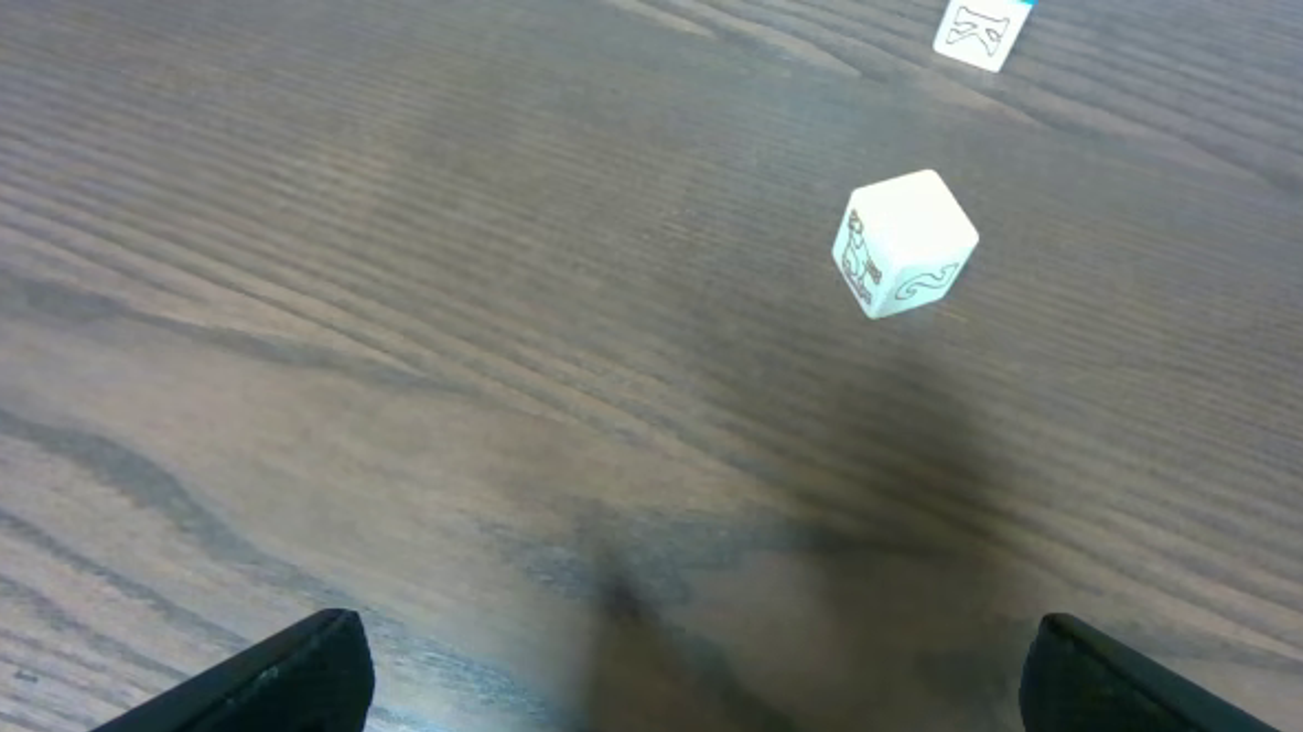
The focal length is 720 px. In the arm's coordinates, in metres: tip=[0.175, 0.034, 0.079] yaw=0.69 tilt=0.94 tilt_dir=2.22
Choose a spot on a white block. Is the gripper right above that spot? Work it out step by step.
White block: at (907, 245)
Spot straight below the gripper: (664, 706)
Offset right in the image ≈ 0.066 m
Offset up in the image ≈ 0.121 m
Image right, in the arm's axes = (cos(yaw), sin(yaw)) = (cos(0.69), sin(0.69)) = (0.771, 0.637)
Image up, in the arm's axes = (-sin(yaw), cos(yaw)) = (-0.637, 0.771)
Move = offset right · image right + offset up · image up = 0.066 · (0.771, 0.637) + 0.121 · (-0.637, 0.771) = (-0.026, 0.135) m
New position = tip + move = (0.175, 0.034) + (-0.026, 0.135) = (0.149, 0.169) m
Distance to move = √((-0.026)² + 0.135²) = 0.137 m
Lined up (within 0.02 m)? 0.137 ≥ 0.02, so no
